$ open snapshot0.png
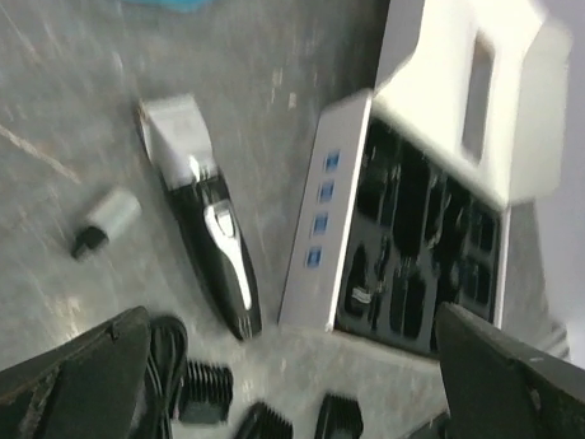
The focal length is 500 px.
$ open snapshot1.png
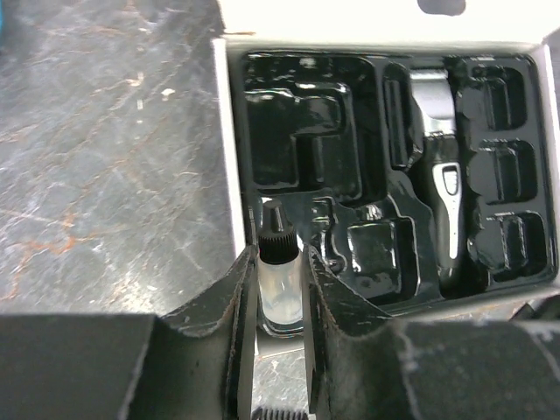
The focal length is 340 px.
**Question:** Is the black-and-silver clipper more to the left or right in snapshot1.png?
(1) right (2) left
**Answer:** (1)

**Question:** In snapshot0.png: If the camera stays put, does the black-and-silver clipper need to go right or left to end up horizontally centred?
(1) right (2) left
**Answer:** (1)

